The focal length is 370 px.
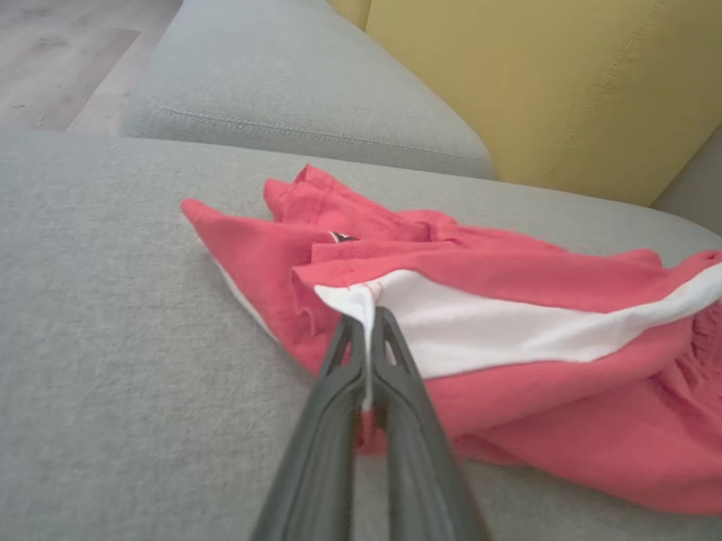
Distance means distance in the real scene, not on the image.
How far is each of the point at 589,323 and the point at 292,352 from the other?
0.117m

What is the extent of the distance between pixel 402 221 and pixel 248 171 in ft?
0.434

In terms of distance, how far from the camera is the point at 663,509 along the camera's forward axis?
13.8 centimetres

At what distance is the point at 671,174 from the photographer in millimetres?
638

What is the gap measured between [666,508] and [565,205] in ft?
1.066

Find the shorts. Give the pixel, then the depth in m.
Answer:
(562, 391), 0.122 m

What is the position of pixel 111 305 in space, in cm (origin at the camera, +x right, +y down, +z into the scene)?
(-10.8, 1.5, 15.8)

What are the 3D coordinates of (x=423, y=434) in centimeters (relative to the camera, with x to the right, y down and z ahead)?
(1.1, 3.0, 6.6)

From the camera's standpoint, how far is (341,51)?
740 millimetres

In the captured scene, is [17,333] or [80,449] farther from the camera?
[17,333]

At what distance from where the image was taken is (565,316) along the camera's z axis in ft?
0.457

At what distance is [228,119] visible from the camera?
45.7 cm

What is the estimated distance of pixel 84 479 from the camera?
11.0 cm

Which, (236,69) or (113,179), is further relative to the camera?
(236,69)

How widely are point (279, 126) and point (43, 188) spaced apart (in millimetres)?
310

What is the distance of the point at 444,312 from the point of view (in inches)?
5.01

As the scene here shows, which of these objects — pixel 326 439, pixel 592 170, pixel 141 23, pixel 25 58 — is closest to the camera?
pixel 326 439

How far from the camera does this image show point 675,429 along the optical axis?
0.153m
